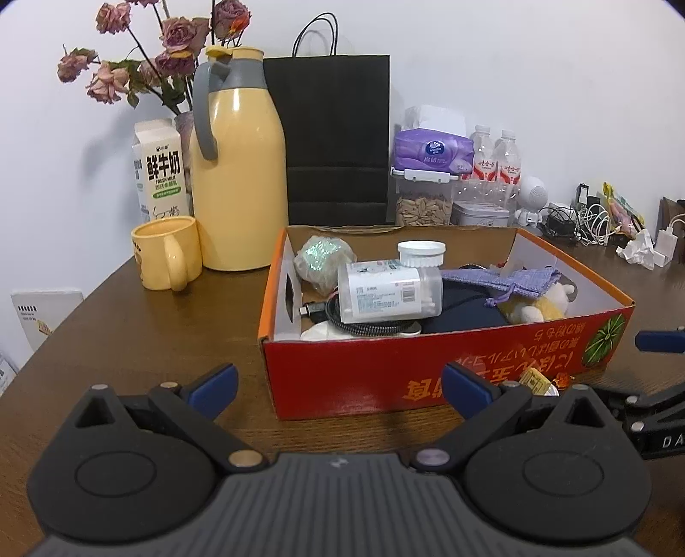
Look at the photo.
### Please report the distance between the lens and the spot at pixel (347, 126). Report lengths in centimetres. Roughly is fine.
about 48 cm

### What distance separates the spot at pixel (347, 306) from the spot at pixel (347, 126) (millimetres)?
about 363 mm

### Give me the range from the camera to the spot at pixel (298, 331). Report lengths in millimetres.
about 276 mm

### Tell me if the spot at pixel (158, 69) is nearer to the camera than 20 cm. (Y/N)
N

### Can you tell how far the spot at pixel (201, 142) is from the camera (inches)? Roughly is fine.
about 13 in

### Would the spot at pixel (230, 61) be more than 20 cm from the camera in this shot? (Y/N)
Y

